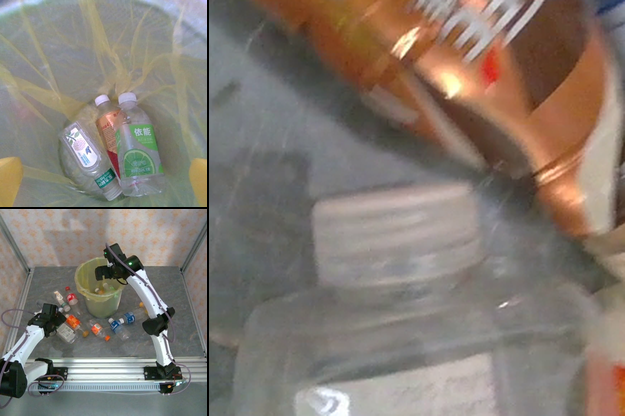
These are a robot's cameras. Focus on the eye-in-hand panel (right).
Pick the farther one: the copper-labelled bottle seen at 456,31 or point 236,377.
Comparing how far the copper-labelled bottle seen at 456,31 and point 236,377 are from the camera, the farther is point 236,377.
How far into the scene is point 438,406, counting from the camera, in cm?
Looking through the camera, point 438,406 is about 12.4cm away.
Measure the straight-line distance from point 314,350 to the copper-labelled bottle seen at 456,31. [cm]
The real-world distance between point 314,350 and the copper-labelled bottle seen at 456,31 is approximately 7.9cm.
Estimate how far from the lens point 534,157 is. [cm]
Point 534,157 lies at roughly 13.6cm from the camera.
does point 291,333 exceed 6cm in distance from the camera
yes
